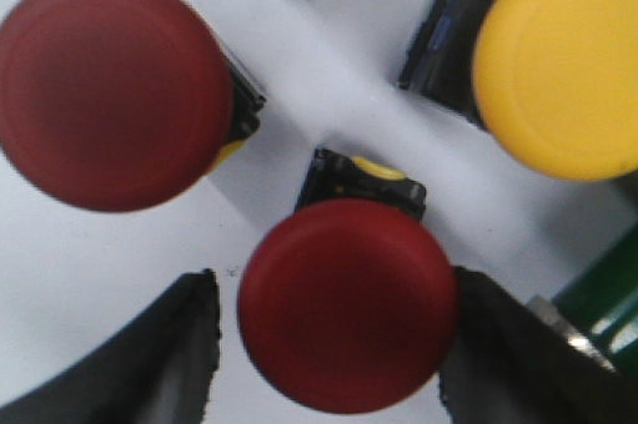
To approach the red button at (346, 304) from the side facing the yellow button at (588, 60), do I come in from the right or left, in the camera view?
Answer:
right
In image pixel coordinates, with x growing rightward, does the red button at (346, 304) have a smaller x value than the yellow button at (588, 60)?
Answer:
yes
